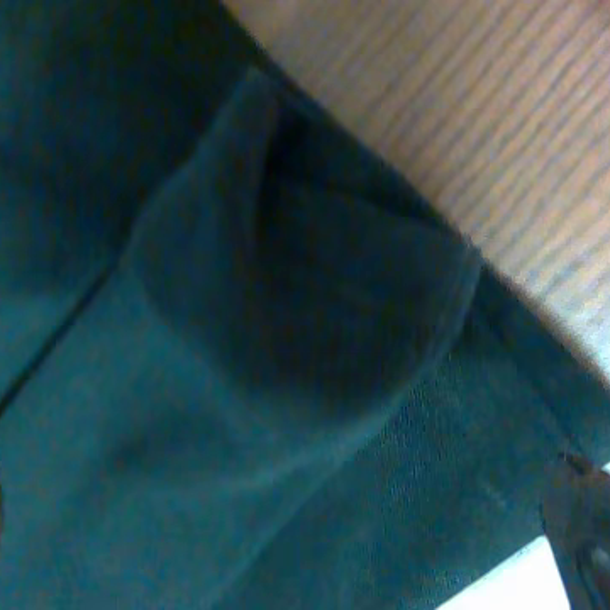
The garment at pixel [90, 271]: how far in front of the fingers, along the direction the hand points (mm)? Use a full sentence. The forward offset of the garment at pixel [90, 271] from the gripper's fingertips along the tool axis is 65 mm.
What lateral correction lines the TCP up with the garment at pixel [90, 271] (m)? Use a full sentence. With respect to the gripper tips, the lateral displacement of the garment at pixel [90, 271] is 0.048 m to the left.
